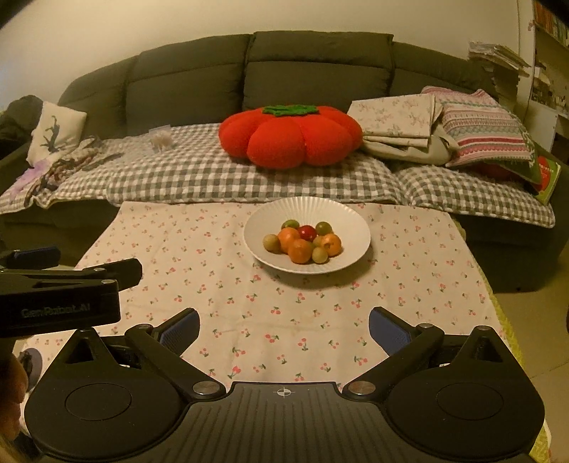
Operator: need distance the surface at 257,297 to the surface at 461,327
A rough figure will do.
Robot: 31 cm.
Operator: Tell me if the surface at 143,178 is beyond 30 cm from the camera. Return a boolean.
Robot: True
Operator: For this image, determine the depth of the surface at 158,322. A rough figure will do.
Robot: 34 cm.
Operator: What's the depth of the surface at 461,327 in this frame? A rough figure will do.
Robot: 31 cm.
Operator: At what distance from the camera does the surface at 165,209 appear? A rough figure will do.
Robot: 58 cm.
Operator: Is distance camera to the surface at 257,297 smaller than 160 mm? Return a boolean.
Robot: False
